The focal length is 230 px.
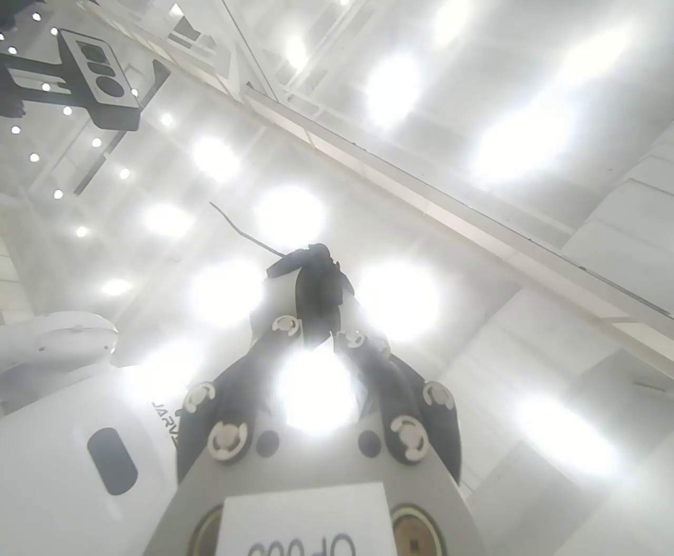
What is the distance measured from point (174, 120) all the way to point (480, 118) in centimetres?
561.7

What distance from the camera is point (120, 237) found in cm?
452.6

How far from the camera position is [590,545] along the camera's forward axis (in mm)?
2467

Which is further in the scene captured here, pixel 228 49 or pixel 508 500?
pixel 228 49

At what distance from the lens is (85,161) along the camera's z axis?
14.784 feet

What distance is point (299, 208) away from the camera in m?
4.759

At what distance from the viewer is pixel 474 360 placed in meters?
4.089

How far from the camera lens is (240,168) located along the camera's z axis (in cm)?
478.2

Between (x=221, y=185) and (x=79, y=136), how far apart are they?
2.719 m

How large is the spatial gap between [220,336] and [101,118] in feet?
14.701

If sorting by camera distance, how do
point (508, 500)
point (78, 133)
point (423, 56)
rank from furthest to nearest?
1. point (78, 133)
2. point (423, 56)
3. point (508, 500)

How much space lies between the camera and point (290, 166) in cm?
477.1

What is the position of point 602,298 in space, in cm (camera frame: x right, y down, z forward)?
(393.4, 31.2, 332.1)

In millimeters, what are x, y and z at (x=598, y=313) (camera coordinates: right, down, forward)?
(4072, 553, 3477)

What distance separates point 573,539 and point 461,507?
4654mm

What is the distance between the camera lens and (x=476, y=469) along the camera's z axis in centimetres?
371.8

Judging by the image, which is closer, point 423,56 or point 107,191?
point 423,56
